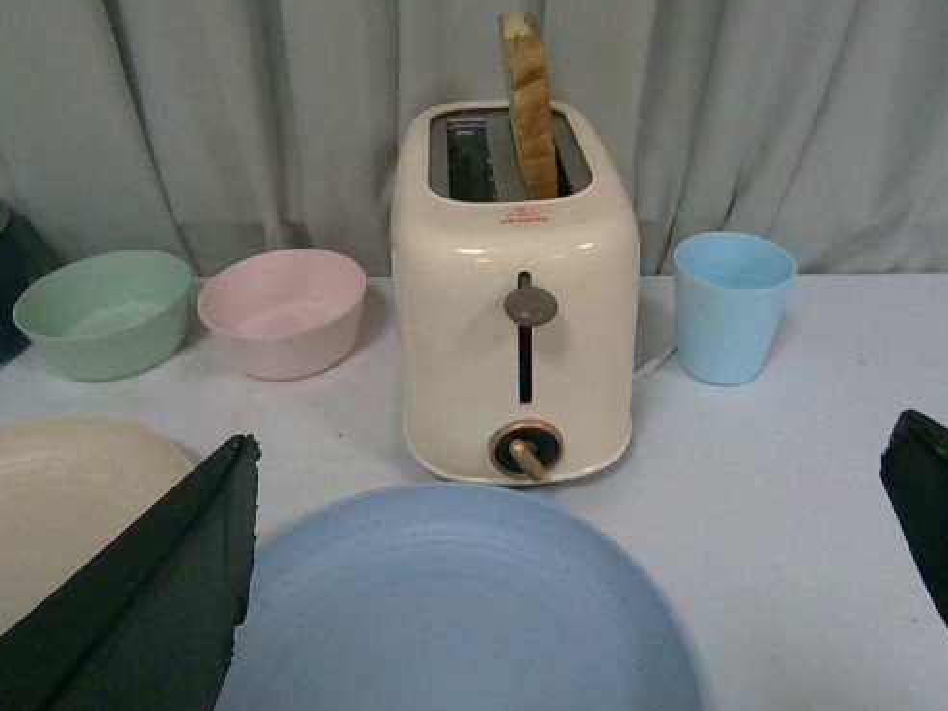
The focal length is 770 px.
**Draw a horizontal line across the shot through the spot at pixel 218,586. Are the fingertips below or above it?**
above

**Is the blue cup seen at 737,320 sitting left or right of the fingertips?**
right

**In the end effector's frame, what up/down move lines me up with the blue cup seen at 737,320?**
down by 7.9 inches

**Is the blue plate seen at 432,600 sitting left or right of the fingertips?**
left

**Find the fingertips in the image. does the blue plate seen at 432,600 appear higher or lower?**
lower

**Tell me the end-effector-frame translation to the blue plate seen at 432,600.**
left by 1.2 inches, down by 10.0 inches, forward by 6.4 inches

